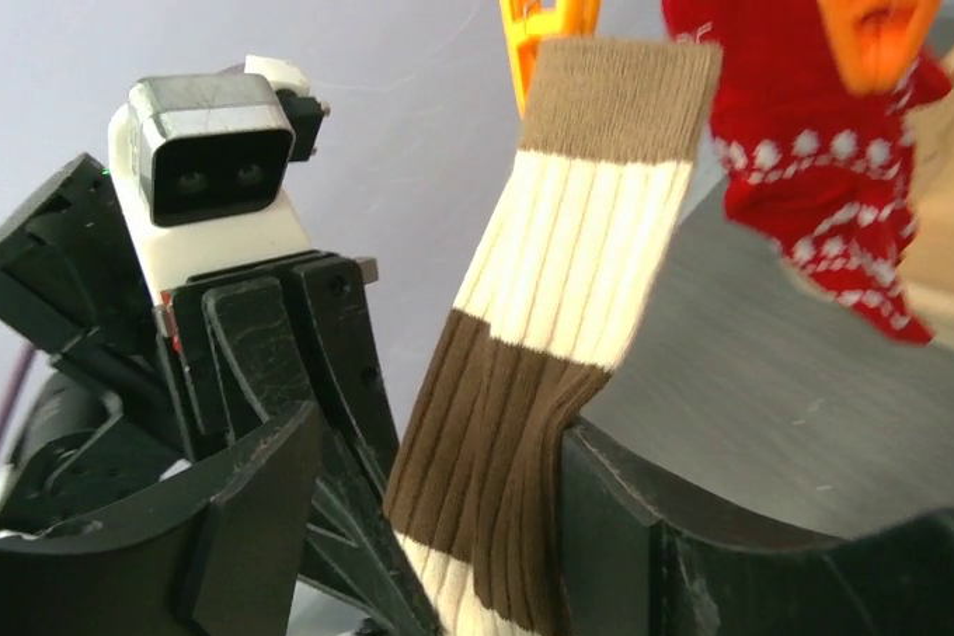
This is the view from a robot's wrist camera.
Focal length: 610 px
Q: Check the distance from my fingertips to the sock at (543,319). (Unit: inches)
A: Roughly 1.5 in
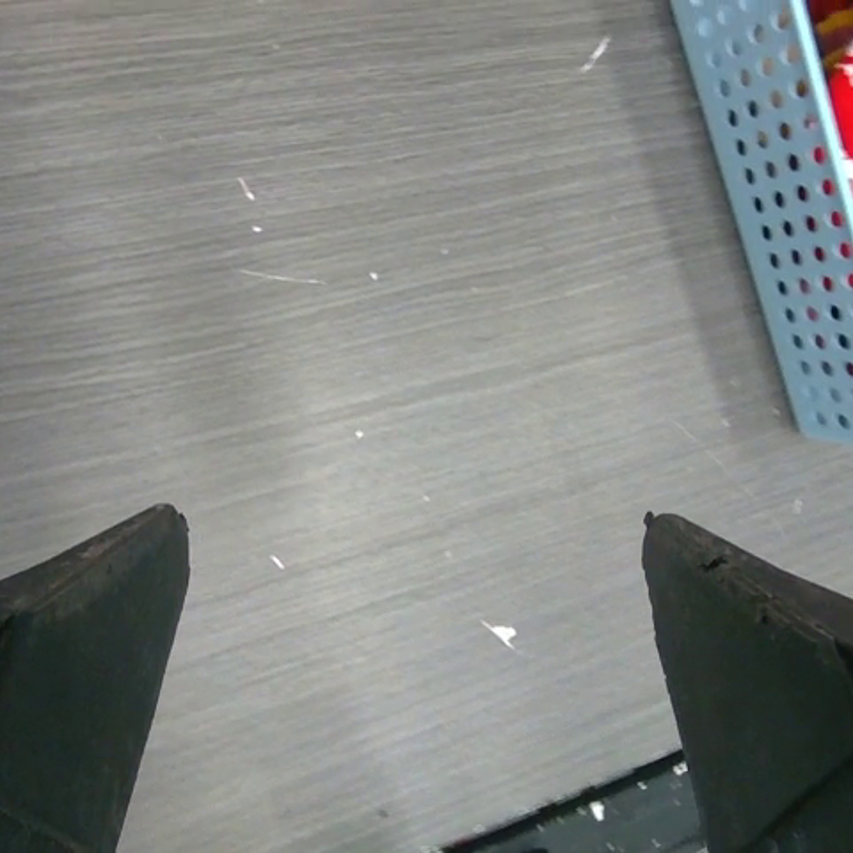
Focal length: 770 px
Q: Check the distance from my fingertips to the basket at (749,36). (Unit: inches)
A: Roughly 12.2 in
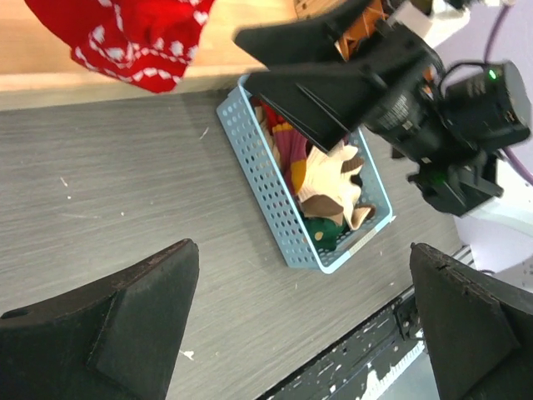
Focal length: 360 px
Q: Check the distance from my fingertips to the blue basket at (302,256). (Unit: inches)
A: Roughly 14.9 in
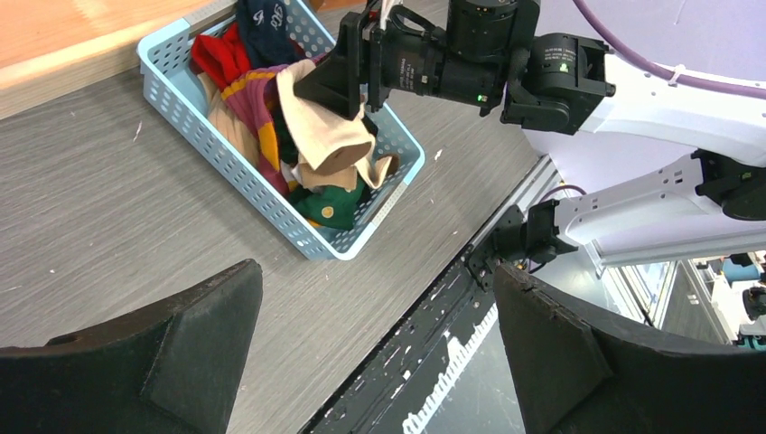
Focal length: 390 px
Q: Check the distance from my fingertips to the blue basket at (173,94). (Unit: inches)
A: Roughly 12.8 in
